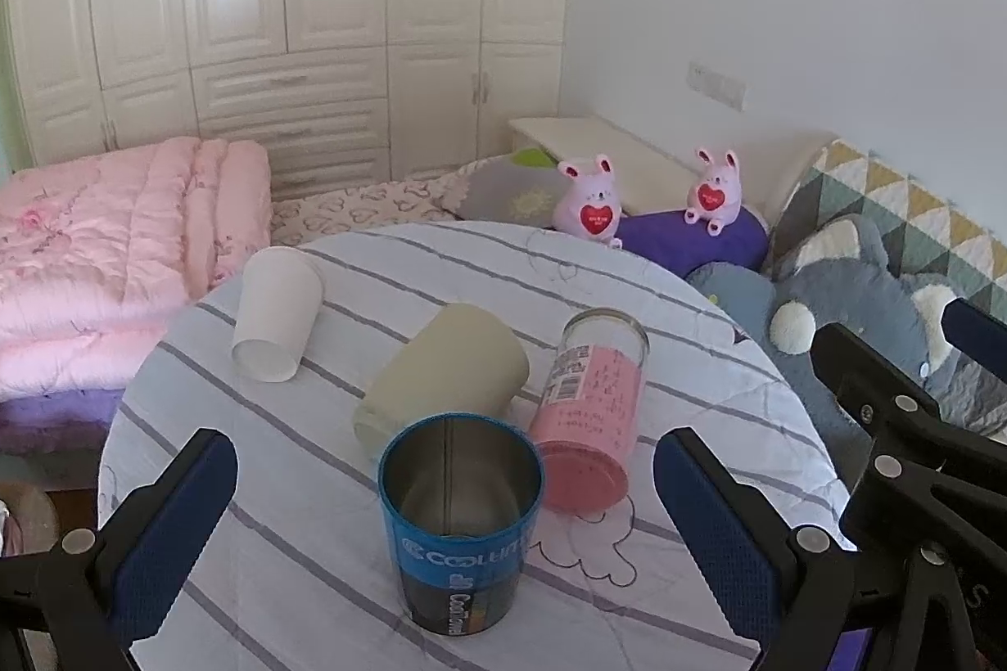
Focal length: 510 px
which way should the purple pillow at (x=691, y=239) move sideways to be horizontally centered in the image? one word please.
left

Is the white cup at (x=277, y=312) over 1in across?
yes

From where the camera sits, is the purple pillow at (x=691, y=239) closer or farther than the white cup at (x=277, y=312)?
farther

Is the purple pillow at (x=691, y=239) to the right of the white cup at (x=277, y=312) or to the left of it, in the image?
right

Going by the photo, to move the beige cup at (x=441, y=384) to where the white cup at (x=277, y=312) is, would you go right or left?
left

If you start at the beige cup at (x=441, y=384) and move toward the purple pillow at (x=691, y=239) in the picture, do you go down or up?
up

